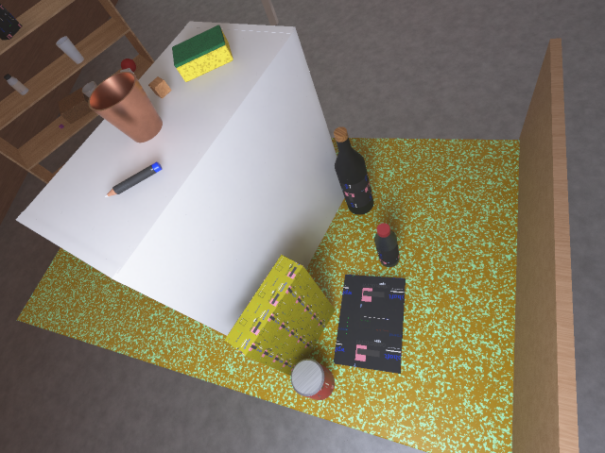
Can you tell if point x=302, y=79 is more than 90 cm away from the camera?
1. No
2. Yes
1
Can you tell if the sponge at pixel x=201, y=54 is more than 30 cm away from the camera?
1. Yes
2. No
1
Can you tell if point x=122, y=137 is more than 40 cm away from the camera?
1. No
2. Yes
2
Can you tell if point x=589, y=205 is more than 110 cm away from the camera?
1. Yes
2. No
1
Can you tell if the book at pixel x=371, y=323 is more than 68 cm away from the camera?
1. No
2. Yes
2
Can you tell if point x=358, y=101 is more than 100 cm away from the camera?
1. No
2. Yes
2
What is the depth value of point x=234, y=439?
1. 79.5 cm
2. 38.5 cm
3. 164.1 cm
3
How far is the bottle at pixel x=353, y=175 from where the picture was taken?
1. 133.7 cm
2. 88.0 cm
2
